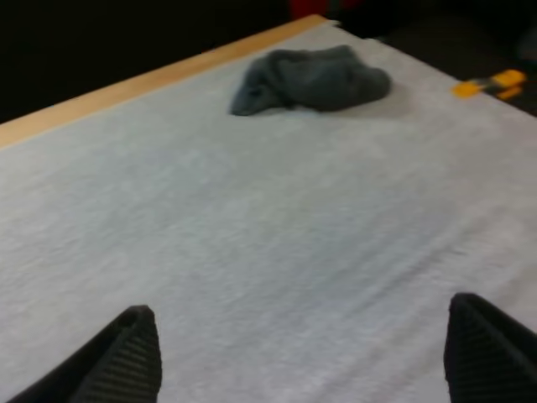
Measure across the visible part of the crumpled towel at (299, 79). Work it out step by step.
True span ≈ 20.3 cm
Edge pixels: (241, 83), (388, 75)
Span in the image = √((388 − 241)² + (83 − 75)²) = 147 px
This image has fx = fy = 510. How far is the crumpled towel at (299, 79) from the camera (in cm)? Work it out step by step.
Distance from the camera = focal length × true span ÷ span in the image = 510 × 20.3 ÷ 147 = 70.4 cm
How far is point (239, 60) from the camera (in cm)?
77.2
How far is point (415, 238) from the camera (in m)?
0.520
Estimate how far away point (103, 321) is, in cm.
44.8
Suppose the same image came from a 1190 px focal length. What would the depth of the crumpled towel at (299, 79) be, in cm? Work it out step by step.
Distance from the camera = focal length × true span ÷ span in the image = 1190 × 20.3 ÷ 147 = 164.3 cm
